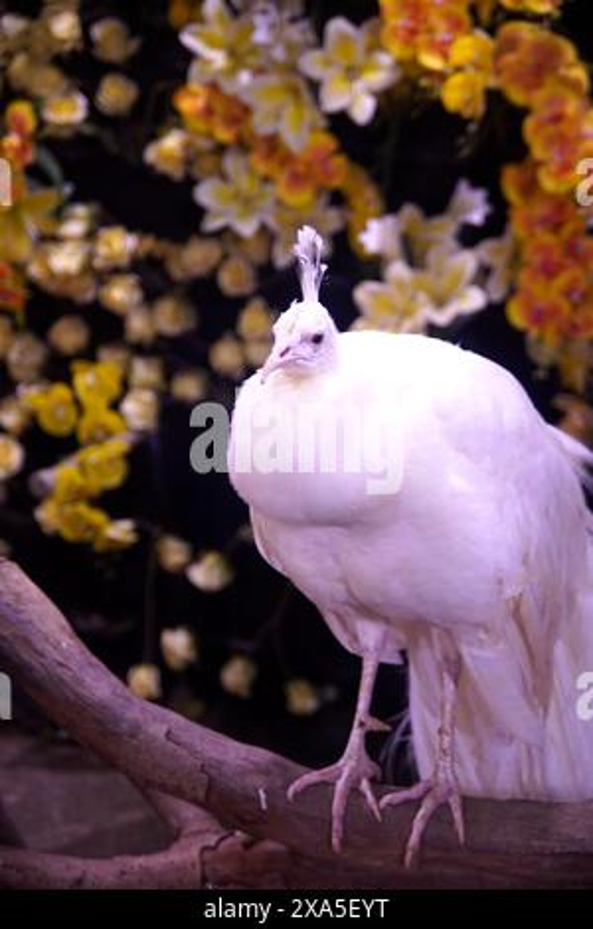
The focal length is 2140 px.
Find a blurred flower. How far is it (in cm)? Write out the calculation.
Pixel: (350, 68)
Edges: (342, 16), (360, 125)
Size in pixels = sqrt((360 - 342)^2 + (125 - 16)^2) = 110 px
Physical size ≈ 12.5 cm
Distance from the camera = focal length * physical size / size in pixels = 2140 * 12.5 / 110 = 243.2 cm
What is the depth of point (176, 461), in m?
2.76
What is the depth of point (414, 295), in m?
2.41
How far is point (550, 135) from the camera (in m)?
2.33
